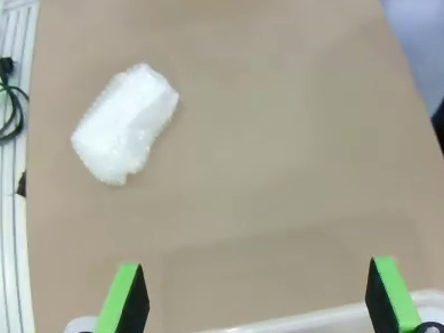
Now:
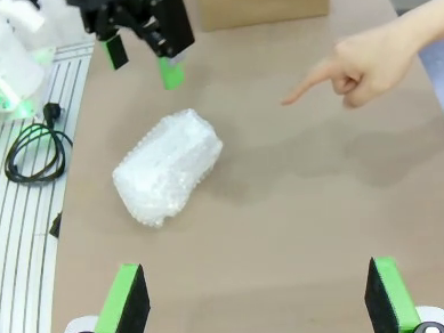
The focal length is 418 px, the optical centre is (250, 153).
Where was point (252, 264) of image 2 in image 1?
[217, 214]
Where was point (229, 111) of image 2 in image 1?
[184, 57]
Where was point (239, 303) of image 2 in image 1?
[206, 255]
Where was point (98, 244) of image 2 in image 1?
[65, 206]
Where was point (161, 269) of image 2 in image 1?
[129, 226]
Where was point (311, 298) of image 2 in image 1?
[275, 245]
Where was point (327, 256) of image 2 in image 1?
[288, 202]
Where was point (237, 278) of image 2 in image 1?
[203, 230]
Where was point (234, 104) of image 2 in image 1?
[188, 49]
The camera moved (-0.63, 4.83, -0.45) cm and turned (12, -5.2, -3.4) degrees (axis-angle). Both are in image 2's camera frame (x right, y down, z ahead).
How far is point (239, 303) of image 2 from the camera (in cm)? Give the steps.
Same point in image 1: (206, 255)
Lens distortion: too large to triangulate
Depth by eye ~ 48.1 cm
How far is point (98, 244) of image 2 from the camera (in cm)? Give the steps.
Same point in image 1: (65, 206)
Lens distortion: too large to triangulate
Depth by eye ~ 54.1 cm
